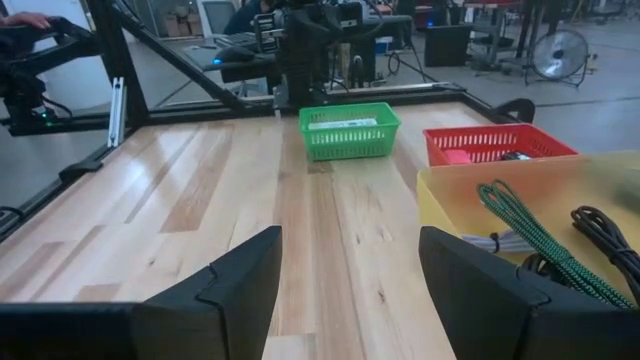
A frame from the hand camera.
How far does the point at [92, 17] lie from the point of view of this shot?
Approximately 24.2 inches
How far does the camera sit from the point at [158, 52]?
Approximately 26.0 inches
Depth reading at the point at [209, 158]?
Approximately 21.6 inches
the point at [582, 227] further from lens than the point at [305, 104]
No
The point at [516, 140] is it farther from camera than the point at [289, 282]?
Yes
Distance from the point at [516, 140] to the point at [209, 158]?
Approximately 18.5 inches
